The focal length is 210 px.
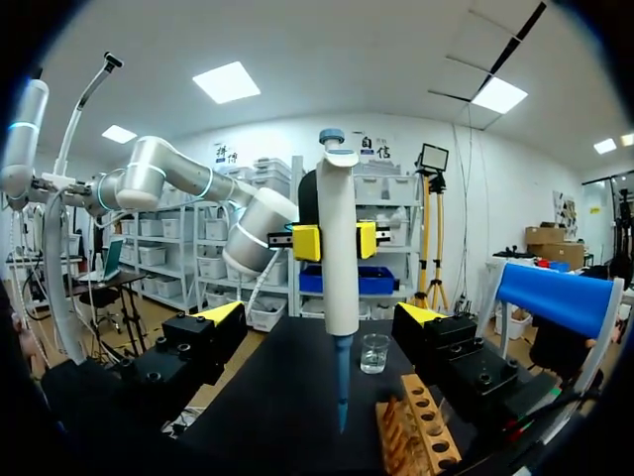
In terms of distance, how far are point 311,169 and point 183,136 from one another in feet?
7.824

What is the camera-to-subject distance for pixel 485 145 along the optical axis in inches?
85.22

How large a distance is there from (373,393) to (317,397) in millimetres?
114

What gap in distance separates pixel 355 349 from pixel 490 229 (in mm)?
2773

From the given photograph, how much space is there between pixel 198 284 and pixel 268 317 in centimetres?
98.4

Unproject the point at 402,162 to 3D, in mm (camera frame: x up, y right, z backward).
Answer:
(851, 994, -2316)

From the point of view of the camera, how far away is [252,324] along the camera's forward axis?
1.884 metres

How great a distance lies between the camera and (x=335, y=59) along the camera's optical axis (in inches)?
56.23

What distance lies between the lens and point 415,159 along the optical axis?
2296mm

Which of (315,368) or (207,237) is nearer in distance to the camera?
(315,368)

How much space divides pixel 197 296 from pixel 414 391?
97.72 inches

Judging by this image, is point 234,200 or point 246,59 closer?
point 234,200

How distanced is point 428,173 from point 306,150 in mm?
1495

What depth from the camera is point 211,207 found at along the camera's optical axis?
2407 mm

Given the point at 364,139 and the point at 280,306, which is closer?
the point at 280,306

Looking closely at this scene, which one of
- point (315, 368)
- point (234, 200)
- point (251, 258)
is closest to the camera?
point (251, 258)

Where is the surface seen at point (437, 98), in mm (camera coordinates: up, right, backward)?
(1557, 1359, -1795)

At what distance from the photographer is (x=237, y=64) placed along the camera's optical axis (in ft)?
4.509

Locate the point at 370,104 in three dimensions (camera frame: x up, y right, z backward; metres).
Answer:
(1.563, 0.612, -2.177)

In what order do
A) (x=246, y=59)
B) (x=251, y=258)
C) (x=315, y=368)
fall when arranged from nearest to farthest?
(x=251, y=258)
(x=315, y=368)
(x=246, y=59)

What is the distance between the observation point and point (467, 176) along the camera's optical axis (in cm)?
220.1

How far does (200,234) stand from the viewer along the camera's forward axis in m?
2.327

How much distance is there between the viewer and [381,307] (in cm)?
191.7
